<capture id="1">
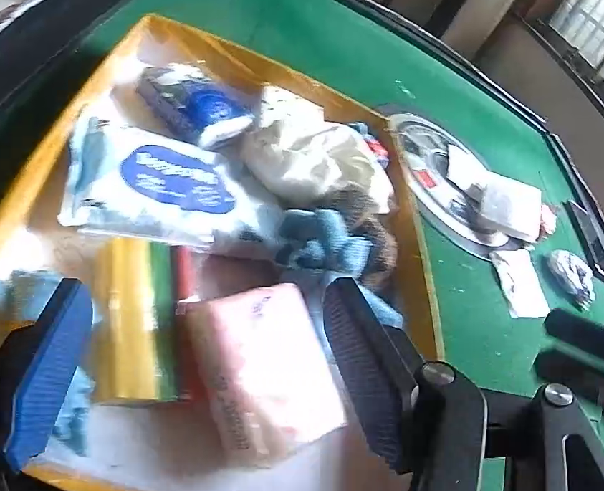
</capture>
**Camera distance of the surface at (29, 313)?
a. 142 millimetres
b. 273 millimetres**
a

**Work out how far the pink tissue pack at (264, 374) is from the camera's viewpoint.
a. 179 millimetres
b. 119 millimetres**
a

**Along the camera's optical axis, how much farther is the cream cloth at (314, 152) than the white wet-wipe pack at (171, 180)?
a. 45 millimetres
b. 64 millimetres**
a

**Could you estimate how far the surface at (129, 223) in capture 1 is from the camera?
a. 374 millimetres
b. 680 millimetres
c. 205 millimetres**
c

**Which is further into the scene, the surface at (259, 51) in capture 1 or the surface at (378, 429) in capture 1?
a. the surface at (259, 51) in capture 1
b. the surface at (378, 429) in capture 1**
a

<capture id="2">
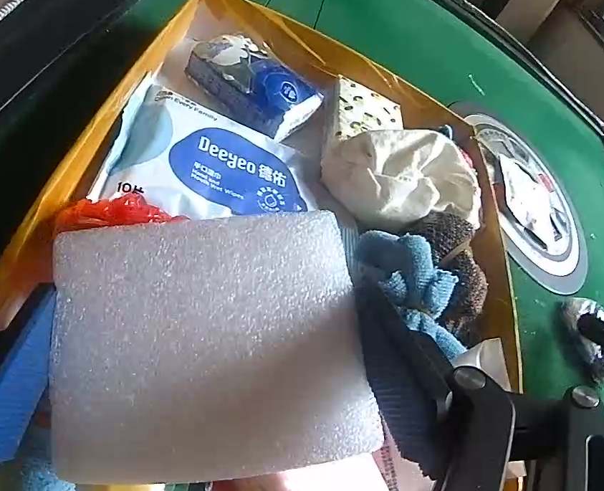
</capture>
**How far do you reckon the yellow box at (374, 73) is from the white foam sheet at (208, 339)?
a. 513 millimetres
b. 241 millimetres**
b

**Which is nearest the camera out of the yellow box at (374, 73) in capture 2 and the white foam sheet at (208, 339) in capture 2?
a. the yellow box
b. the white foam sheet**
b

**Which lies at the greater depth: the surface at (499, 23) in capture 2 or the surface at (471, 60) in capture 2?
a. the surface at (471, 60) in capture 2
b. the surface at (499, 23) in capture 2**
b

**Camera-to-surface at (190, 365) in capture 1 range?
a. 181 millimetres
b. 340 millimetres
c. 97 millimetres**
a

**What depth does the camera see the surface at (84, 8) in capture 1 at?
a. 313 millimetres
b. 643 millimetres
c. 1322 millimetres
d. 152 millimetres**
a

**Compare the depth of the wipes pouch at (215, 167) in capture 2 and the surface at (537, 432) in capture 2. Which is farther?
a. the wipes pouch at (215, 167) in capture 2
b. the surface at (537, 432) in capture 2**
a

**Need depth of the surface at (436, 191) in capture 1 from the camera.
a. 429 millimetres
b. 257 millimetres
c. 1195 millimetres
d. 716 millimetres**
a

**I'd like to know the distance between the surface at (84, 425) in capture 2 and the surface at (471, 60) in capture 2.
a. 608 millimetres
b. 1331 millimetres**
a

